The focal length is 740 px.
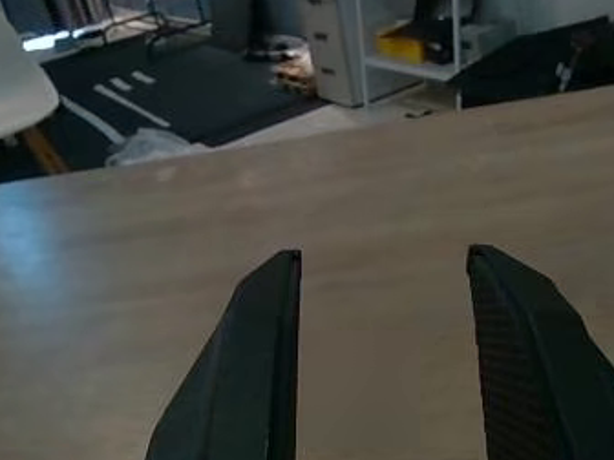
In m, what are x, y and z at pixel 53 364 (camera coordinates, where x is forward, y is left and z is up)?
(0.400, 0.136, -0.072)

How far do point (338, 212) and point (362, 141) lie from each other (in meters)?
0.122

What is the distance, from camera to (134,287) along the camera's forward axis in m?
0.459

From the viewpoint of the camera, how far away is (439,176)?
0.511m

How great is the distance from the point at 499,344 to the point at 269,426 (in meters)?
0.035

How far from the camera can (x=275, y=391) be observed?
75 millimetres

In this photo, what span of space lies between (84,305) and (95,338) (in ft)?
0.134

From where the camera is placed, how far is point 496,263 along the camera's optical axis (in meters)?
0.099

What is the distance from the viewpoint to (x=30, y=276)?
498 millimetres

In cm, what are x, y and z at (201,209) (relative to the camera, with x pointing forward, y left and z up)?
(54.4, 7.8, 1.6)

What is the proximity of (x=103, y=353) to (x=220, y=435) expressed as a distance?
351mm

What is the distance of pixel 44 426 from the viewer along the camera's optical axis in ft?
1.167

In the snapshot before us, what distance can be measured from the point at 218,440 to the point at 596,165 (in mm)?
463

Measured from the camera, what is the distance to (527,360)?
0.265ft

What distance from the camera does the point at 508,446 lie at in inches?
3.47

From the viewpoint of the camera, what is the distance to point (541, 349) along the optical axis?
80 millimetres

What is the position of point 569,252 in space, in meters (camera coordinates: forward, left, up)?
(0.400, -0.142, -0.012)
